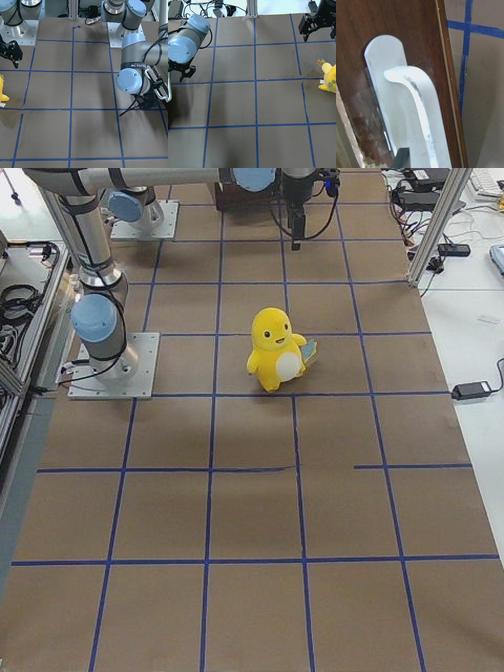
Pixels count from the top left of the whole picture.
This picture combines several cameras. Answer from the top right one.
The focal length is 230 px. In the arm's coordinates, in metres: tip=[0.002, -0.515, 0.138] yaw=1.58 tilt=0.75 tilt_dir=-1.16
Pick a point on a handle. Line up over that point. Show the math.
Handle: at (421, 125)
Where the gripper would land: (458, 155)
Offset right in the image ≈ -0.014 m
Offset up in the image ≈ 0.030 m
Image right, in the arm's axes = (cos(yaw), sin(yaw)) = (cos(1.58), sin(1.58)) = (-0.009, 1.000)
Image up, in the arm's axes = (-sin(yaw), cos(yaw)) = (-1.000, -0.009)
Move = offset right × image right + offset up × image up = -0.014 × (-0.009, 1.000) + 0.030 × (-1.000, -0.009) = (-0.030, -0.014) m
Goal = tip + move = (0.002, -0.515) + (-0.030, -0.014) = (-0.028, -0.529) m
Length of the move = √((-0.030)² + (-0.014)²) = 0.033 m
Lined up before moving (within 0.02 m)? 0.033 ≥ 0.02, so no
